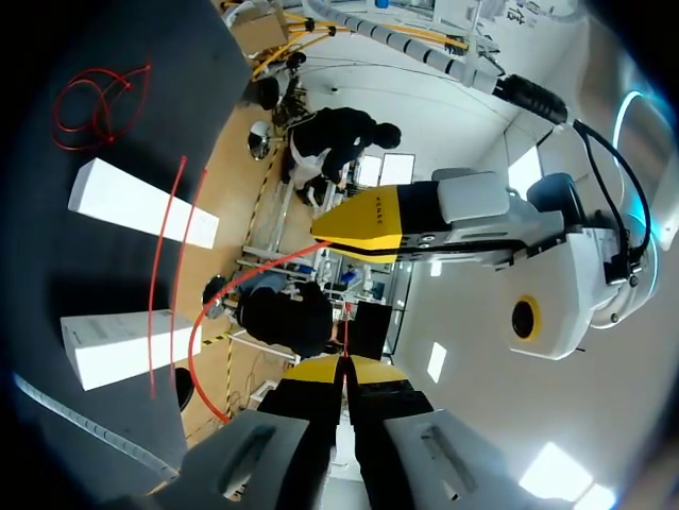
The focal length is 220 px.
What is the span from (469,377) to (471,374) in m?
0.07

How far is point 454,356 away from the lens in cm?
261.9

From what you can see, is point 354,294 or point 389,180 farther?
point 354,294

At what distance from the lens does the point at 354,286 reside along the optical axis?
3147mm

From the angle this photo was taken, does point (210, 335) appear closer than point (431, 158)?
Yes

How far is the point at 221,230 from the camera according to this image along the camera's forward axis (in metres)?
1.60

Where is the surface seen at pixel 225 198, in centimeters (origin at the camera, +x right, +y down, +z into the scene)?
(-89.4, -44.9, 156.1)

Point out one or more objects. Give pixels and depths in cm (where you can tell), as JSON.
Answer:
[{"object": "boxes", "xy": [139, 202]}, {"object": "tape", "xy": [217, 339], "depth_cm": 169.4}]

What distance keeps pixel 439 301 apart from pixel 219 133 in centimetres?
414.5

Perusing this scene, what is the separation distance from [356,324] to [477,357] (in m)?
1.50

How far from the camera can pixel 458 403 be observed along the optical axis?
2026mm

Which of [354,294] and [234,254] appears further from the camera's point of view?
[354,294]

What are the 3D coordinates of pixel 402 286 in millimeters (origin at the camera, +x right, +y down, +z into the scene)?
(1712, 855, 5927)

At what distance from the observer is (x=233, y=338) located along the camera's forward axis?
179.8 centimetres

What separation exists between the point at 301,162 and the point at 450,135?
2239 mm

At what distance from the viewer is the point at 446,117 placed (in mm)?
2209

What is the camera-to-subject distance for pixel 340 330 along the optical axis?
5.258 feet

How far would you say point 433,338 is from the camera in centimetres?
364.8
